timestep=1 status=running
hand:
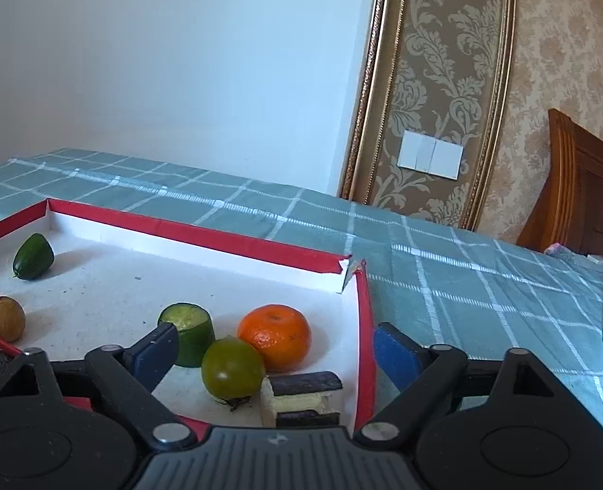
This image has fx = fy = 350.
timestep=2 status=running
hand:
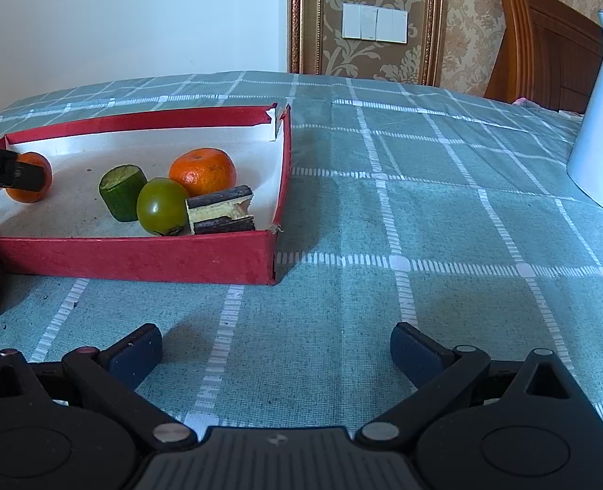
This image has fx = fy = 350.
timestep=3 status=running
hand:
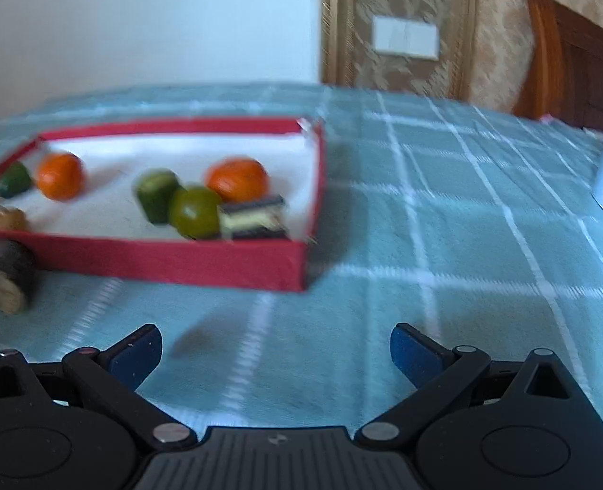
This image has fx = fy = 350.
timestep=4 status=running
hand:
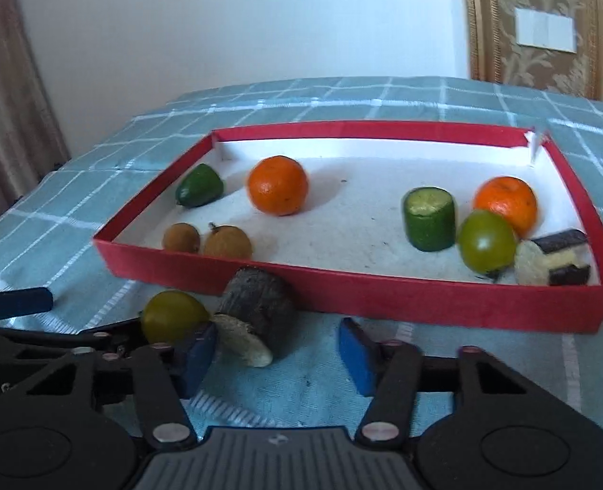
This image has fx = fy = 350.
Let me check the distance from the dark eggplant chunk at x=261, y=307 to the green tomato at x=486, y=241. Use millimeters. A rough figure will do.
118 mm.
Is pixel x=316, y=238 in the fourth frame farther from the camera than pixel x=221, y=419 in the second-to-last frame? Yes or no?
Yes.
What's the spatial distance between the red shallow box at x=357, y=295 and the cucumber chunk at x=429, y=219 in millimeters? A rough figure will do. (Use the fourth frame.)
64 mm.
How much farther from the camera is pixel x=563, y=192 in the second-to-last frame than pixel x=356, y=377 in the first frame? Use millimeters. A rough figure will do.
107 mm.
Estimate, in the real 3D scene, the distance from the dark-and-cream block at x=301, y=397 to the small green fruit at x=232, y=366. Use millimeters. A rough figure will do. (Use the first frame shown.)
40 mm.
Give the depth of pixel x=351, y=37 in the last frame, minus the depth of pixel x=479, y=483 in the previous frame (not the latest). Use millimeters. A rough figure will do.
686 mm.
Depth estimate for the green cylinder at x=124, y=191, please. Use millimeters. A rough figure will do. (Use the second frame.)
201 mm.
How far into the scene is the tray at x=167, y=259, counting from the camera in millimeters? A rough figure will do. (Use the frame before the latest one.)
170 mm.
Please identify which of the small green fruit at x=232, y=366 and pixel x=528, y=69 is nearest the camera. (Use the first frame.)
The small green fruit at x=232, y=366.
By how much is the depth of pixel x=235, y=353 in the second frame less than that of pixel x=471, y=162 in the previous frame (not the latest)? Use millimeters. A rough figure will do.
195 mm.
